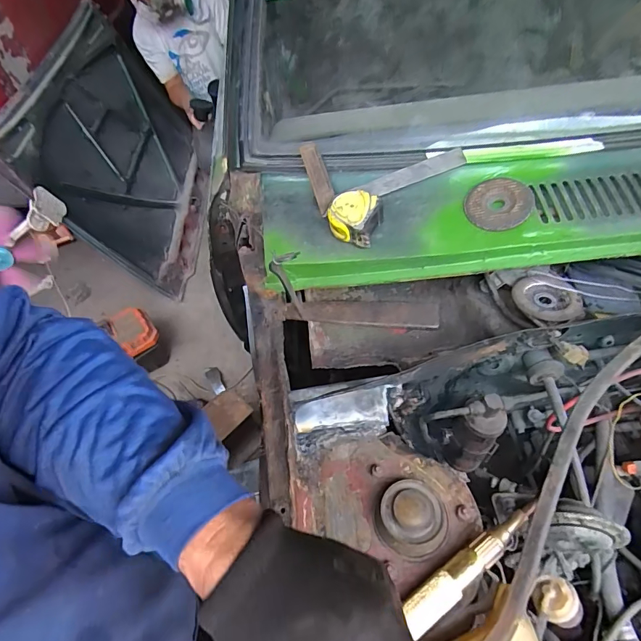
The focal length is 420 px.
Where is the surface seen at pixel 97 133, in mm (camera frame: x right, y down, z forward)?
(-869, -730, 1655)

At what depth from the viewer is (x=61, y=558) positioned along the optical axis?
0.28 meters

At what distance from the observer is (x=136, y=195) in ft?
5.99

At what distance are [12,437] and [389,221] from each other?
0.47 m

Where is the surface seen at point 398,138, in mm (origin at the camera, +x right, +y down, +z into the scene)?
(115, -267, 625)

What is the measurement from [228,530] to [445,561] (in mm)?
257

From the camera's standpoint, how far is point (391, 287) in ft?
2.29

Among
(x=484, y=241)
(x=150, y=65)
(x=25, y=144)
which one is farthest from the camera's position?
(x=150, y=65)

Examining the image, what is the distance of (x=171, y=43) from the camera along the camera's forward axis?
178.4 cm

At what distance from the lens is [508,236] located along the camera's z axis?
54.5 centimetres

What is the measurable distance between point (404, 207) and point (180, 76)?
1.74m

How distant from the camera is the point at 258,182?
2.186 feet

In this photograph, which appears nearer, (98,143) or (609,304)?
(609,304)

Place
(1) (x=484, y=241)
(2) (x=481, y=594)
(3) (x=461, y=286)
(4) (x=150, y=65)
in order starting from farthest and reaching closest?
(4) (x=150, y=65) → (3) (x=461, y=286) → (1) (x=484, y=241) → (2) (x=481, y=594)

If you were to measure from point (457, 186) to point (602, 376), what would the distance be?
0.30 meters

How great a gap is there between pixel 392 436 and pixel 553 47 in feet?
1.81

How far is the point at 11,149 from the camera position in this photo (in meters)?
1.29

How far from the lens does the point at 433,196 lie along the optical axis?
0.58 metres

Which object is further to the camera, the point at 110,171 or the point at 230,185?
the point at 110,171

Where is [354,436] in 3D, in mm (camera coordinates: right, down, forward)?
(41, 141, 520)

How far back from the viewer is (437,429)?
693 mm

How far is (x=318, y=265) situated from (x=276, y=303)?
0.253 feet
